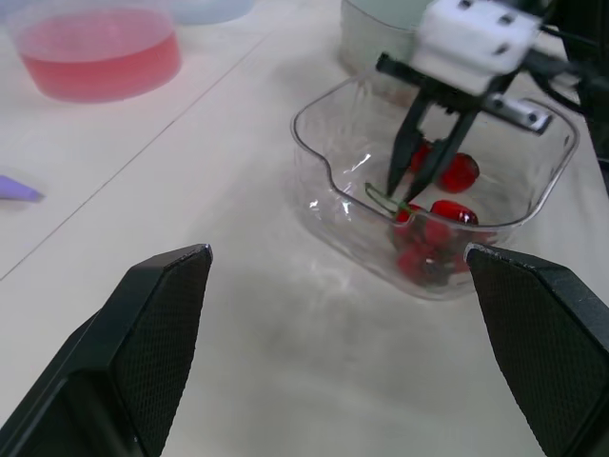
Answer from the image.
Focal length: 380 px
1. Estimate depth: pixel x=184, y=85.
Pixel x=184, y=85 lies at roughly 16.7 inches from the camera.
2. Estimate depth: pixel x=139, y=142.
Pixel x=139, y=142 lies at roughly 13.6 inches from the camera.
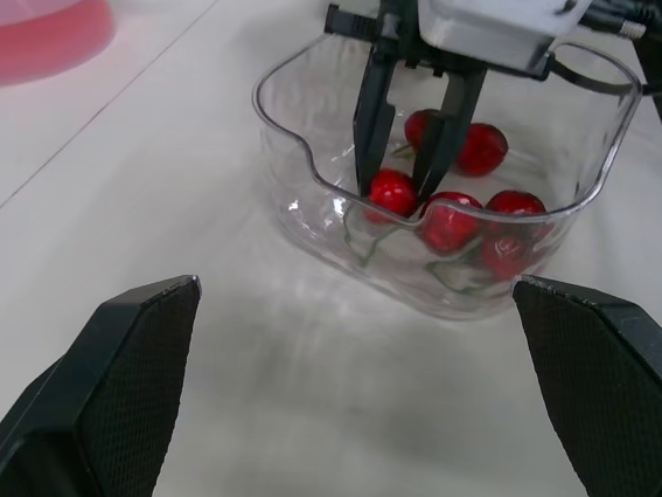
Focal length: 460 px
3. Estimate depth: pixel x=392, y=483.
Pixel x=392, y=483 lies at roughly 6.6 inches from the camera.
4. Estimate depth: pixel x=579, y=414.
Pixel x=579, y=414 lies at roughly 3.0 inches from the camera.
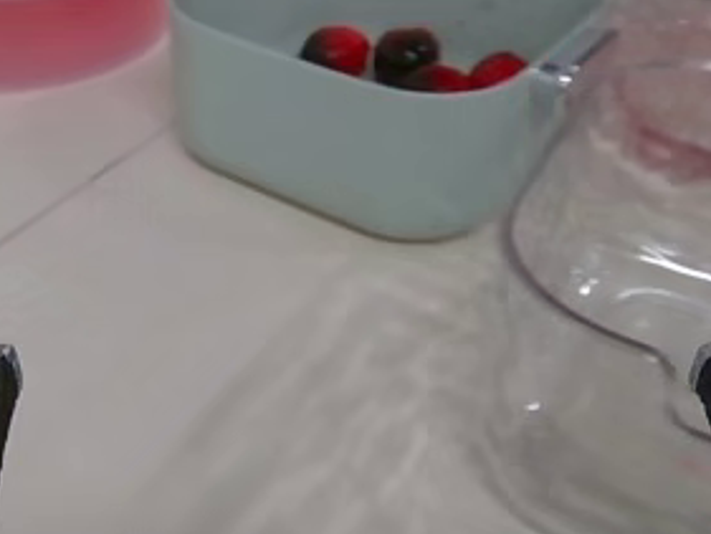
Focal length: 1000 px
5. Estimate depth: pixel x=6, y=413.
Pixel x=6, y=413 lies at roughly 3.7 inches from the camera.
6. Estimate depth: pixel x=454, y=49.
Pixel x=454, y=49 lies at roughly 17.9 inches from the camera.
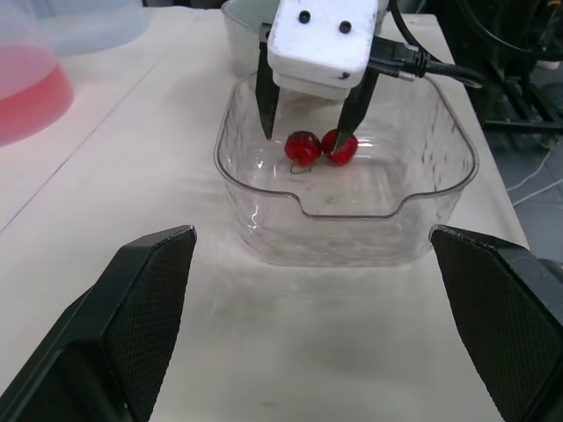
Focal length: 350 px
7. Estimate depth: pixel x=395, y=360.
Pixel x=395, y=360 lies at roughly 7.5 inches from the camera.
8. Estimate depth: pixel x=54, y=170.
Pixel x=54, y=170 lies at roughly 12.6 inches from the camera.
